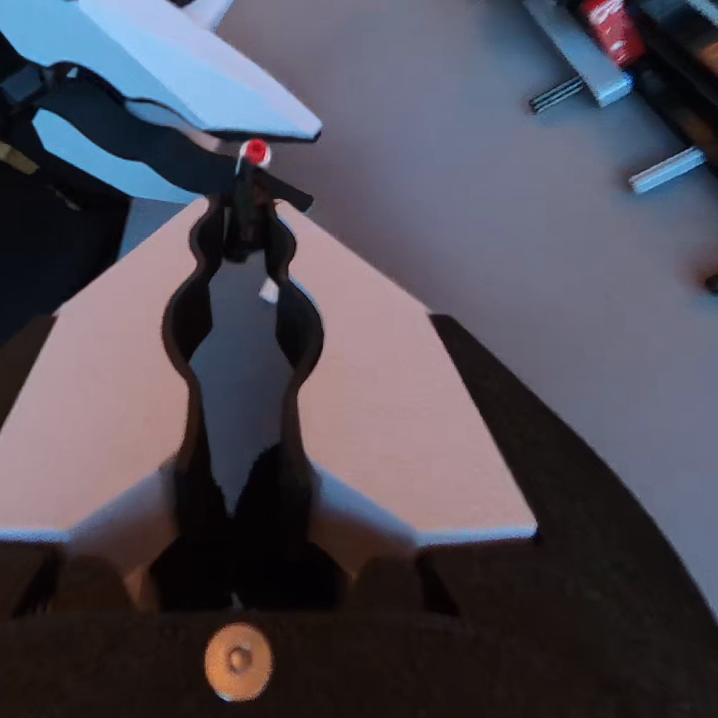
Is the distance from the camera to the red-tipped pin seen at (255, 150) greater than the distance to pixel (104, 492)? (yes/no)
yes
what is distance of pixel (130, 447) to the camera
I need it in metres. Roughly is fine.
~0.07 m
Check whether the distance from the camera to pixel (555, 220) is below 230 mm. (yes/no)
yes
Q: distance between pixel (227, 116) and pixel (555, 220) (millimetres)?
~95 mm
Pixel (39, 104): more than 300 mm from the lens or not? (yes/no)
no
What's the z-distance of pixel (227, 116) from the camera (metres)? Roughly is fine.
~0.13 m
